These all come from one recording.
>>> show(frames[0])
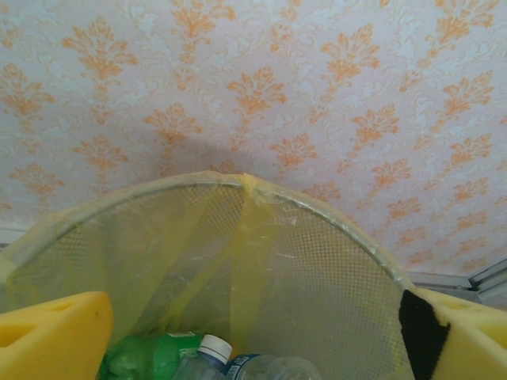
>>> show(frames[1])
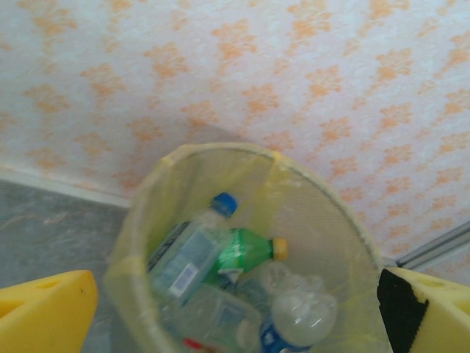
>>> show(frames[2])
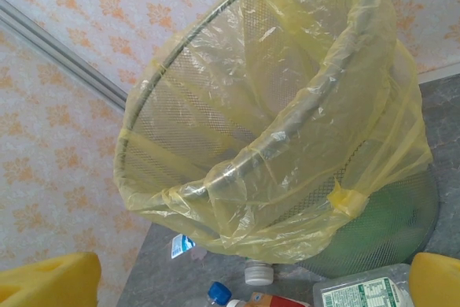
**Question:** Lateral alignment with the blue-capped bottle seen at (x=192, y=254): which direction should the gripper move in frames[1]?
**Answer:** Left

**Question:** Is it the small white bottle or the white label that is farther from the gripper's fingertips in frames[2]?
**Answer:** The small white bottle

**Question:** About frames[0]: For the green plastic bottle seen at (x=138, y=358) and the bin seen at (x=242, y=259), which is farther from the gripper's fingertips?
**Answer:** The green plastic bottle

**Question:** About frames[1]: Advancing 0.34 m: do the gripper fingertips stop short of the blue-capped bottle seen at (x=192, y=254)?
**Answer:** No

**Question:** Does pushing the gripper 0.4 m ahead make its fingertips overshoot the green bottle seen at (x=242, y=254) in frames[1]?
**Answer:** Yes

